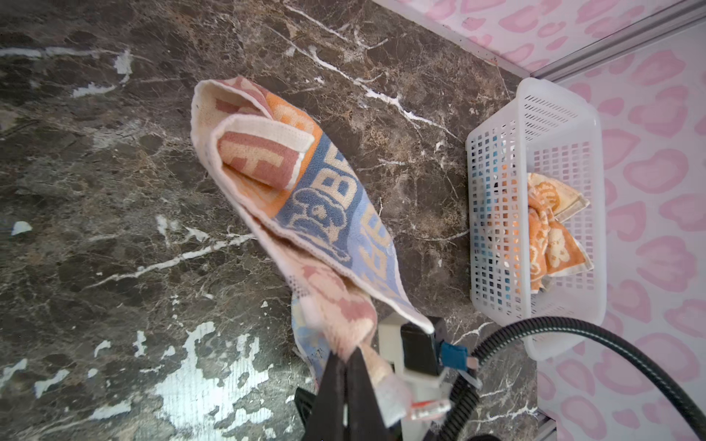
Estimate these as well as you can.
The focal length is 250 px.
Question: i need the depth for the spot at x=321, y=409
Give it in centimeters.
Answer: Estimated at 6.5 centimeters.

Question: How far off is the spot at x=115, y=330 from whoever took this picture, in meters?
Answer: Maybe 0.206 meters.

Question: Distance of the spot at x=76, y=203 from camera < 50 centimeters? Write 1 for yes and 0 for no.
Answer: 1

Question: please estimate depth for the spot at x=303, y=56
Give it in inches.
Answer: About 11.3 inches from the camera.

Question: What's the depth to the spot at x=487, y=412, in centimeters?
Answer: Roughly 43.9 centimeters from the viewpoint.

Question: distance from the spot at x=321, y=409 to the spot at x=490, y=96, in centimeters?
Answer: Straight line: 54.9 centimeters.

